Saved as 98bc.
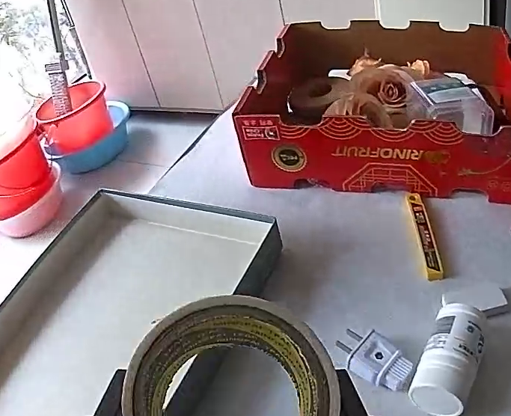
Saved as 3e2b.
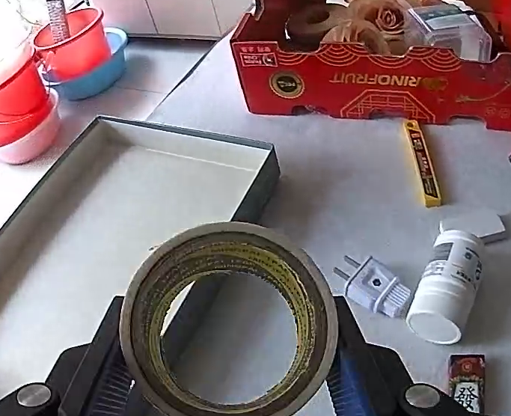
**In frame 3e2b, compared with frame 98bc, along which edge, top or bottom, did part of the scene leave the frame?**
top

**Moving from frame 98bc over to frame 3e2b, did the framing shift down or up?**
down

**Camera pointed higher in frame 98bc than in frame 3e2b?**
yes

